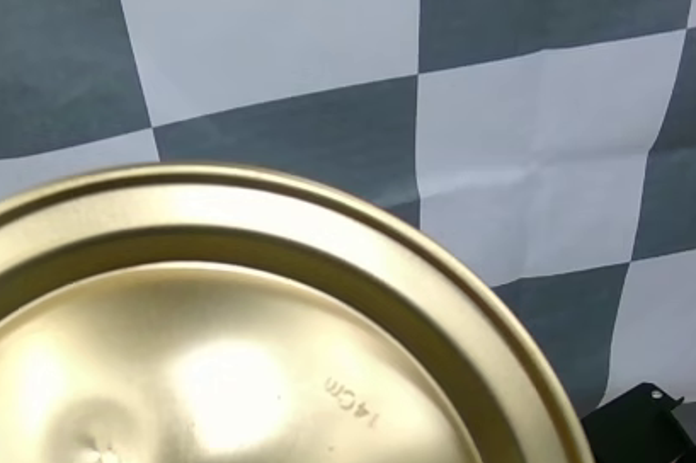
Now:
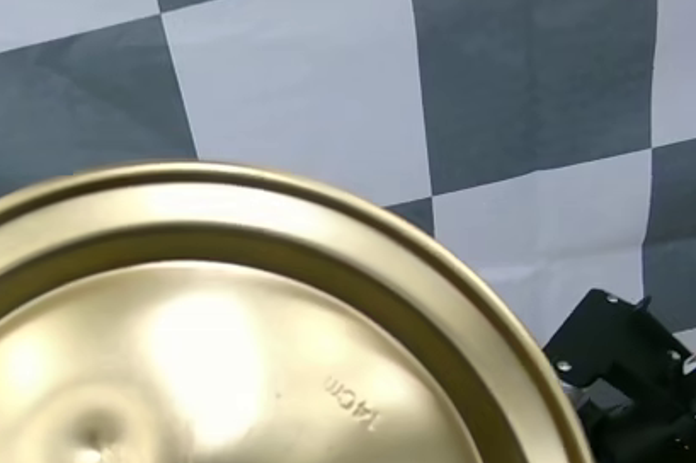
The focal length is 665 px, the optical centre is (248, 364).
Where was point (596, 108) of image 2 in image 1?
out of view
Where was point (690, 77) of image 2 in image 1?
out of view
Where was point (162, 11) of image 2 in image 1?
out of view
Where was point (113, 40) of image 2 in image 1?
out of view
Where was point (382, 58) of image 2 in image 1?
out of view
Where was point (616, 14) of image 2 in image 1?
out of view
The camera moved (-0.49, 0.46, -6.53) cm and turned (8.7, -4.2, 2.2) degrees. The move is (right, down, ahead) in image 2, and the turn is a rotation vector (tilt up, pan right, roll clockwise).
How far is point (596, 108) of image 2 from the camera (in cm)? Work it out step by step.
Match in image 1: out of view, so can't triangulate
Estimated depth ≈ 43.4 cm
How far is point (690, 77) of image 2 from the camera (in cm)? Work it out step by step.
Match in image 1: out of view, so can't triangulate
Estimated depth ≈ 42.4 cm
